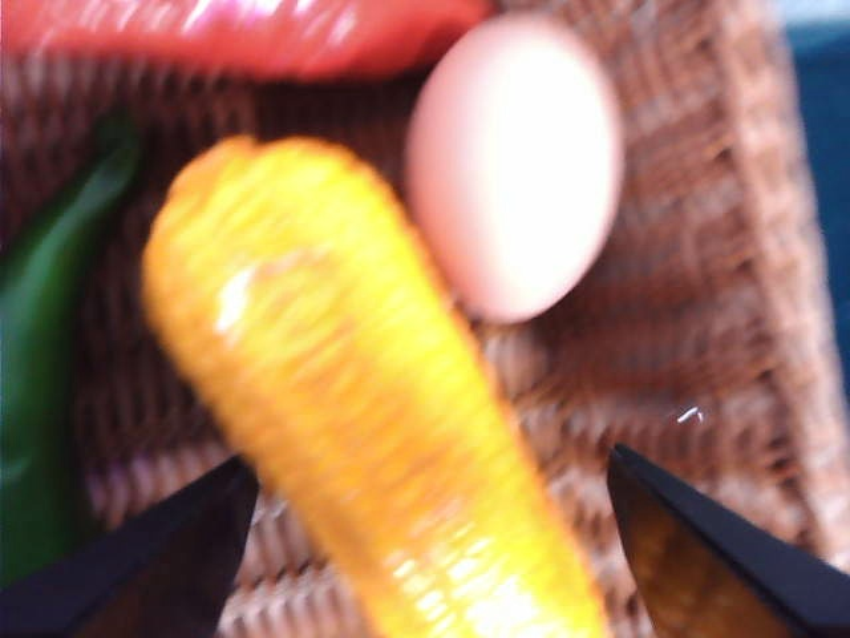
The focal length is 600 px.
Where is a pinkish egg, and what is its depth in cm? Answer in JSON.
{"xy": [515, 168], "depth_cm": 11.9}
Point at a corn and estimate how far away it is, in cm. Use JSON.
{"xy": [357, 440], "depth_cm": 10.3}
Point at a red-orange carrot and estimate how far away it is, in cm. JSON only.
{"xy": [251, 33], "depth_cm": 11.6}
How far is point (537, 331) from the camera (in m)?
0.166
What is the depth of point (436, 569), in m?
0.108
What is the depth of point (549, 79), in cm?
11.6
